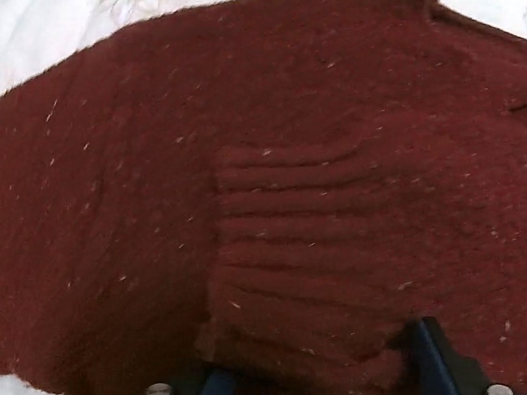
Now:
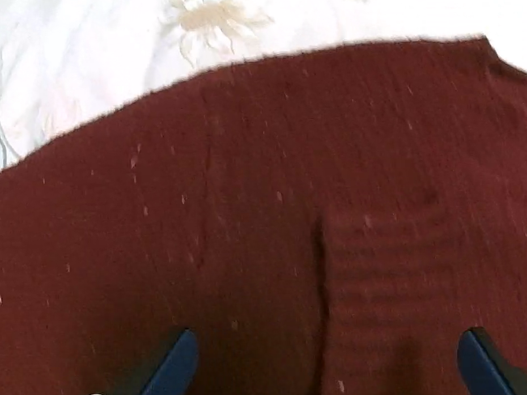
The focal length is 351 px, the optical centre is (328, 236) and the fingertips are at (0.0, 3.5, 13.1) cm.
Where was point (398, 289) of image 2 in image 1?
[300, 230]
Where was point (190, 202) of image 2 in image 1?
[92, 150]
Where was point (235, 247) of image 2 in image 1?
[130, 193]
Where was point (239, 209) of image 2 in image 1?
[138, 155]
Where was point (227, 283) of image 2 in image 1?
[120, 230]
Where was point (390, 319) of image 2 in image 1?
[290, 264]
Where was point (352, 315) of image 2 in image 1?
[243, 256]
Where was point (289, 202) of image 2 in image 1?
[189, 145]
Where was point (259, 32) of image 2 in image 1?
out of view
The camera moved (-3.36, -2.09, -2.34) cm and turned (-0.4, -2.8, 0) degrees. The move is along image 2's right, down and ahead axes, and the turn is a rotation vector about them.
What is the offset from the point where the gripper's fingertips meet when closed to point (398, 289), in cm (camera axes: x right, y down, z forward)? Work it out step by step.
Match in image 1: (300, 230)
Lens distortion: small
With the camera's turn undone = (300, 230) rotated by (0.4, 2.8, 0) degrees = (317, 228)
Shift in x = 317 - 398 = -81 px
Pixels from centre = 317 - 328 = -11 px
Depth = (focal length * move right - pixels from centre * move ahead) / shift = (351 * (-3.36) - (-11) * (-2.34)) / (-81) = (-1179.36 - 25.74) / (-81) = -1205.1 / (-81) = 14.9 cm
Right of the camera = (x - centre x) * depth / focal length = (398 - 328) * 14.9 / 351 = 3.0 cm
Down from the camera = (y - centre y) * depth / focal length = (289 - 236) * 14.9 / 351 = 2.2 cm
From the fingertips = (right, down, depth) - fingertips = (3.0, 2.2, 14.9) - (0.0, 3.5, 13.1) = (3.0, -1.3, 1.8) cm
Would the fingertips close on that exact spot? no
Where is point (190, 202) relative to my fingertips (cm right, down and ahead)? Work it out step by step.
Match in image 1: (92, 150)
Lens distortion: too large to triangulate
Estimated depth: about 15.3 cm
Right of the camera: about -6.4 cm
Down from the camera: about -1.6 cm
From the fingertips = (right, down, depth) - fingertips = (-6.4, -1.6, 15.3) - (0.0, 3.5, 13.1) = (-6.4, -5.1, 2.2) cm
Would the fingertips close on that exact spot? no
